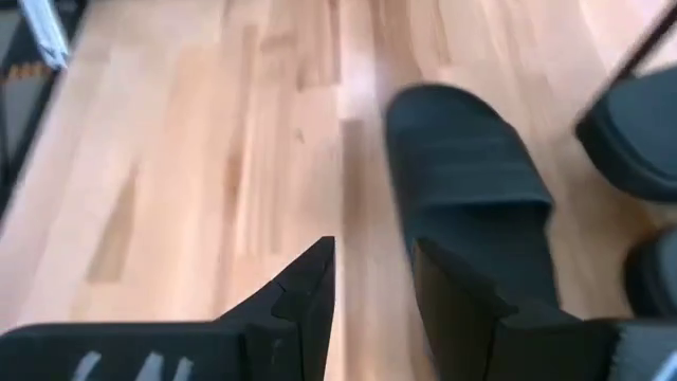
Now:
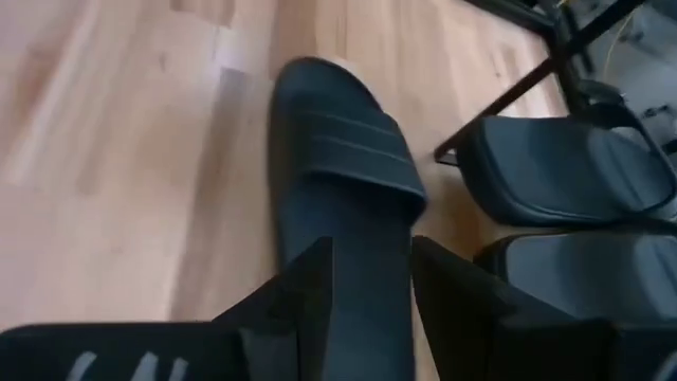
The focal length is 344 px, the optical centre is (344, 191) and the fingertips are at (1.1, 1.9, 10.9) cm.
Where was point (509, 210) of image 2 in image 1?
[659, 189]
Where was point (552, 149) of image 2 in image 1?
out of view
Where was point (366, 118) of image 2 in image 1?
[474, 131]
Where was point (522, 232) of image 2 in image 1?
out of view
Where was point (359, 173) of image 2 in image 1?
[470, 195]
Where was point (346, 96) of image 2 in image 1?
[453, 114]
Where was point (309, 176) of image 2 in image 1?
[422, 209]
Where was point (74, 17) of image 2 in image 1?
[243, 125]
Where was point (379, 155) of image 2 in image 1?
[490, 171]
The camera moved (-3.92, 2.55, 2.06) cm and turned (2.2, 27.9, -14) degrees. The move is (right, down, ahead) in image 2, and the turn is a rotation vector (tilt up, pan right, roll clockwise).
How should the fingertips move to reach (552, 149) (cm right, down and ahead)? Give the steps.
Same point in image 1: out of view, so can't triangulate
Estimated depth ≈ 25.4 cm
Right of the camera = (x − centre x) × depth / focal length = (552 − 344) × 25.4 / 344 = 15.4 cm
Down from the camera = (y − centre y) × depth / focal length = (149 − 191) × 25.4 / 344 = -3.1 cm
Offset = (right, down, depth) − fingertips = (15.4, -3.1, 25.4) − (1.1, 1.9, 10.9) = (14.3, -5.0, 14.5) cm
Between the fingers? no
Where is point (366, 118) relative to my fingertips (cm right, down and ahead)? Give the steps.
Same point in image 1: (474, 131)
Lens distortion: small
Without the rotation = (474, 131) rotated by (-2.2, -27.9, 14) degrees = (310, 159)
Parallax in x = 310 − 366 = -56 px
Pixels from centre = 310 − 344 = -34 px
Depth = (focal length × move right − pixels from centre × move ahead) / parallax = (344 × (-3.92) − (-34) × 2.06) / (-56) = (-1348.48 − (-70.04)) / (-56) = -1278.44 / (-56) = 22.8 cm
Right of the camera = (x − centre x) × depth / focal length = (366 − 344) × 22.8 / 344 = 1.5 cm
Down from the camera = (y − centre y) × depth / focal length = (118 − 191) × 22.8 / 344 = -4.8 cm
Offset = (right, down, depth) − fingertips = (1.5, -4.8, 22.8) − (1.1, 1.9, 10.9) = (0.4, -6.7, 11.9) cm
Between the fingers? no
